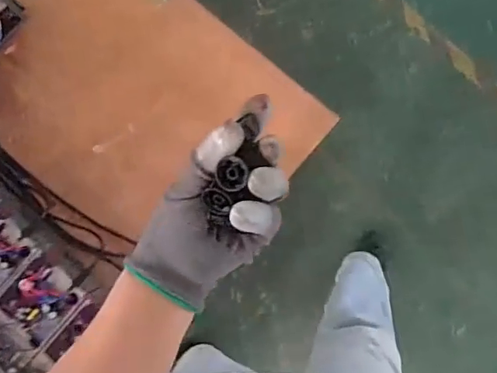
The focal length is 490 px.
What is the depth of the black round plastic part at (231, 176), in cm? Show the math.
Endpoints: (231, 155), (231, 192)
Actual size ≈ 2.3 cm
Apparent size = 192 - 155 = 37 px
Distance from the camera = focal length * actual size / apparent size = 490 * 2.3 / 37 = 30.5 cm
